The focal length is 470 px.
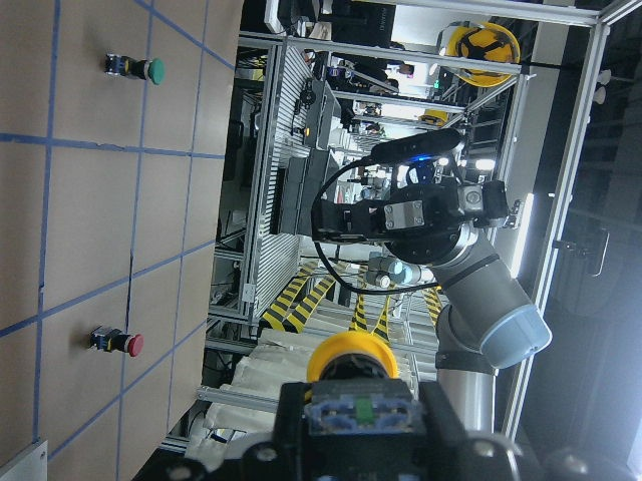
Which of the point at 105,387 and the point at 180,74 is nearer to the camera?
the point at 105,387

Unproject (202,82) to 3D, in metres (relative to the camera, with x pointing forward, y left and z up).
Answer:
(1.103, 0.288, 0.379)

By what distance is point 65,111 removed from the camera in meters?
0.69

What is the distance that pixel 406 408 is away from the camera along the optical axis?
13.6 cm

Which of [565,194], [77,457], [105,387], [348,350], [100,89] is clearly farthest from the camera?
[565,194]

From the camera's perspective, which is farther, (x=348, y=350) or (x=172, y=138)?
(x=172, y=138)

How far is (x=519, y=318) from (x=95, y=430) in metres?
0.81

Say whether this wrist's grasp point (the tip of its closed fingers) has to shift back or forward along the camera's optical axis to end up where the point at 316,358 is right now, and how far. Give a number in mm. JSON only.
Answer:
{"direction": "forward", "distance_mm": 35}

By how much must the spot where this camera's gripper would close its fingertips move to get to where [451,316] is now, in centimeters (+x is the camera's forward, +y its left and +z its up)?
(38.6, -13.8, -2.9)

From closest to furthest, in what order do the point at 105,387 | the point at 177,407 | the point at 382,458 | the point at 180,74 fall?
the point at 382,458 → the point at 105,387 → the point at 180,74 → the point at 177,407

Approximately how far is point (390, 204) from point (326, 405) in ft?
1.04

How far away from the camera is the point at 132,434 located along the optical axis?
102.7 cm

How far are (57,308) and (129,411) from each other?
0.37 meters

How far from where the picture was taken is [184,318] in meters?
1.20

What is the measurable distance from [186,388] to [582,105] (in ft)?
4.38

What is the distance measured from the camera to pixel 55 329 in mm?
745

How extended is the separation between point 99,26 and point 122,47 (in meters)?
0.07

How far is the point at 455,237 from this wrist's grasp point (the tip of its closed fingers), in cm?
31.1

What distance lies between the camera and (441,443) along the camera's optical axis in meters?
0.12

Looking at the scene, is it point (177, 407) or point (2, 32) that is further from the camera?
point (177, 407)

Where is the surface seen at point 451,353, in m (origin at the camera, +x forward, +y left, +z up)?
(0.546, -0.150, -0.130)

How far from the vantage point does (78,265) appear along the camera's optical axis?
2.542ft

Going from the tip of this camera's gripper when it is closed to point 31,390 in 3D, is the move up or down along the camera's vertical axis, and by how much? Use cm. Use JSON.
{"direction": "down", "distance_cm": 16.9}

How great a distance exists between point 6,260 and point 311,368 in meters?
0.61

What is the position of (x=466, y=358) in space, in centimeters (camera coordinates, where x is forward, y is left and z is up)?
(53.5, -16.5, -13.3)

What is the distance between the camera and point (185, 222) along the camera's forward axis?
1.13m

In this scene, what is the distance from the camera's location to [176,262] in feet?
3.66
